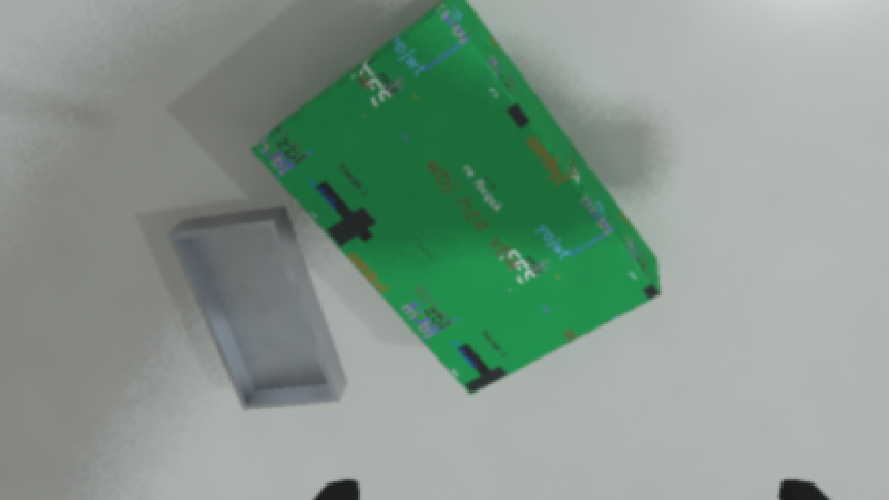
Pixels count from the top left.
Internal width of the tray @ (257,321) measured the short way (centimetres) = 3.3cm
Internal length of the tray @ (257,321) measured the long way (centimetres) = 7.0cm
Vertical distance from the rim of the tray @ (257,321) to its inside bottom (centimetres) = 0.8cm
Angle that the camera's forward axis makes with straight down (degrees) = 32 deg
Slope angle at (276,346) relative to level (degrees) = 0 deg
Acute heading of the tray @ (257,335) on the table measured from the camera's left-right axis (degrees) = 76 deg
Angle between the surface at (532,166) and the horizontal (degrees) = 0 deg
